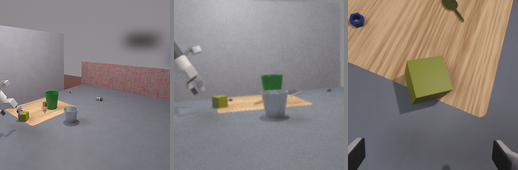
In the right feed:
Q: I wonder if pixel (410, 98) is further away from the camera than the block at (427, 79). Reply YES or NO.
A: YES
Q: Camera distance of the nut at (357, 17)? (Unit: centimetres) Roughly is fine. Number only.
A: 22
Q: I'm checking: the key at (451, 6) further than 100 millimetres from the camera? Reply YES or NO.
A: YES
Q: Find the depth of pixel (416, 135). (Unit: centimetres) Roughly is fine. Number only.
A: 20
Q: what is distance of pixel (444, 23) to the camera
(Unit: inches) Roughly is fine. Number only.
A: 10
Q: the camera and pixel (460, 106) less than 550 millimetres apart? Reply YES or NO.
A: YES
